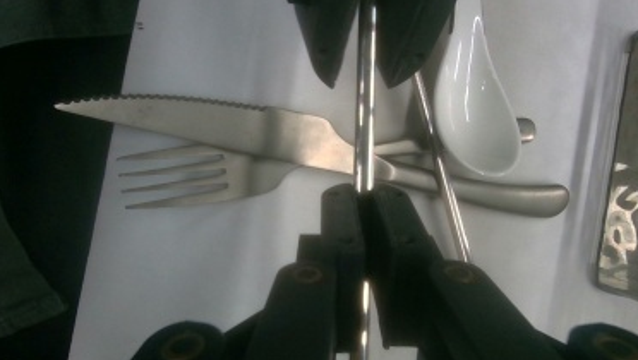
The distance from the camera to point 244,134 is 14.5 cm.
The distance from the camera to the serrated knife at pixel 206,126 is 14.1 cm.
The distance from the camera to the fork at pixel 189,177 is 14.7 cm.
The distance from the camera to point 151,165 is 14.5 cm.
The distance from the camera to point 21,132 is 17.5 cm.
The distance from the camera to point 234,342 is 6.1 cm.
